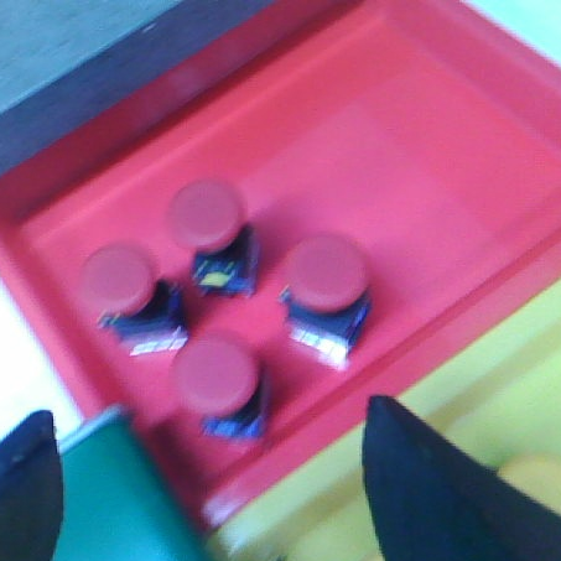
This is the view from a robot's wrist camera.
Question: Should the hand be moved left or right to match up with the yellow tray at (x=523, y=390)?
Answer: Right

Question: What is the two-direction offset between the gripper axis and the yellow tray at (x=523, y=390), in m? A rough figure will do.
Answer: 0.15m to the right and 0.09m down

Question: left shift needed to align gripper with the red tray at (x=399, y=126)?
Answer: No

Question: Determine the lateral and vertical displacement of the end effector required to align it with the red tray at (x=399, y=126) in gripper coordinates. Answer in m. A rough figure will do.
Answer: 0.12m to the right and 0.03m up

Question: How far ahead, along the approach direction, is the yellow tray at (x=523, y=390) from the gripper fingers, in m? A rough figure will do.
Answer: About 0.17m

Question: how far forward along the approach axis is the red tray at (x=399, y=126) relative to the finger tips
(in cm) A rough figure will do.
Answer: About 29cm

